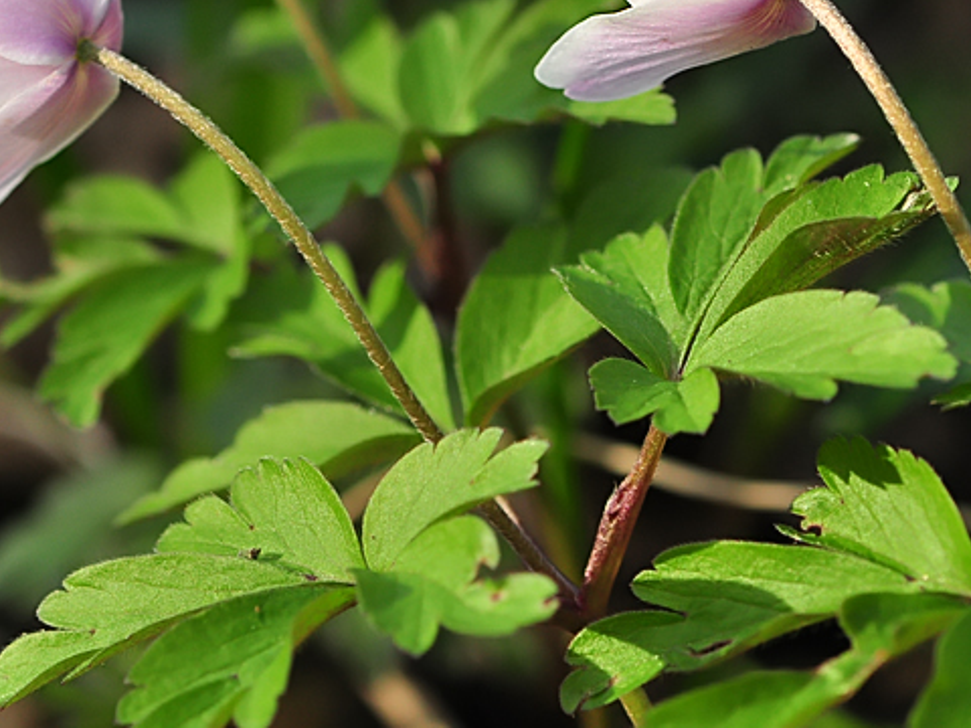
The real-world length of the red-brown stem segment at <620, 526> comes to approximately 1 cm.
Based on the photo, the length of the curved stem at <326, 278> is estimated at 4 cm.
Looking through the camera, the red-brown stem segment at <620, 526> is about 13 cm away.
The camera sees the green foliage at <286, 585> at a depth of 12 cm.
